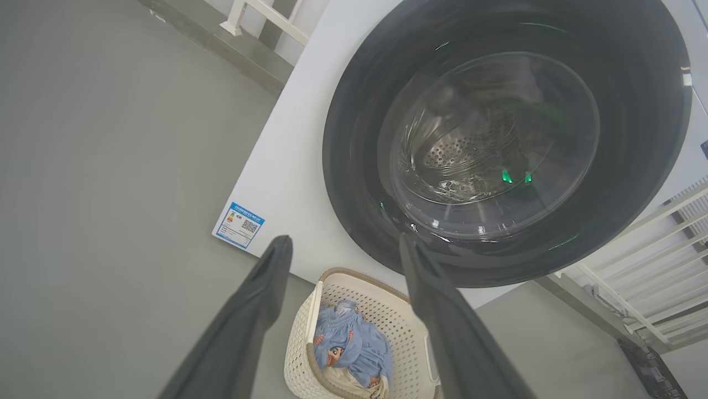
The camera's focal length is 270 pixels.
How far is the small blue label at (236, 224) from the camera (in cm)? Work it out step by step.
Actual size ~ 6.4 cm
Opposite edges: (224, 217), (254, 234)
Size in the image = sqrt((254 - 224)**2 + (234 - 217)**2) = 34 px
Distance from the camera = focal length * actual size / size in the image = 270 * 6.4 / 34 = 50.8 cm
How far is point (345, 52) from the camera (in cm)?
33.1
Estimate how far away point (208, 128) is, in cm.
75.8
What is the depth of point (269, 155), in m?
0.421
